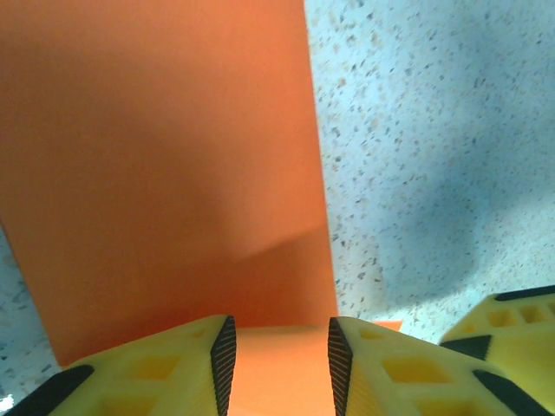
- How far away does pixel column 306, row 66 sit from the point where this was shot (metres)? Number only.
= 0.120
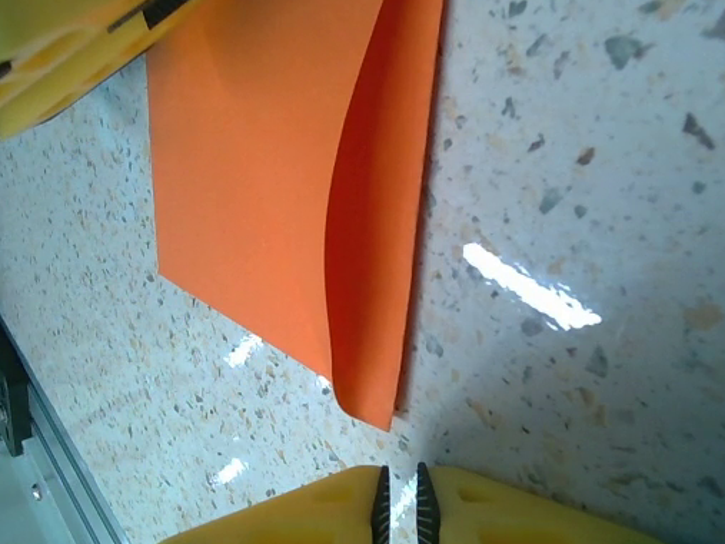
- How far away does pixel column 675, row 543 sit from the point where this was shot (metres)? Number only.
= 0.064
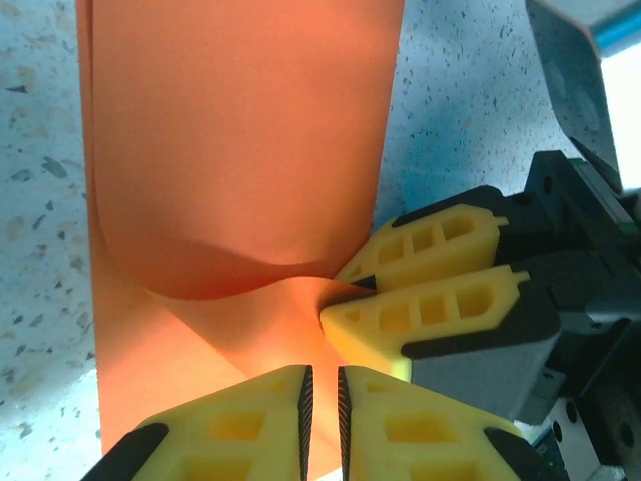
- How far away does pixel column 635, row 212 sit from the point where this was shot (metres)? Number only.
= 0.112
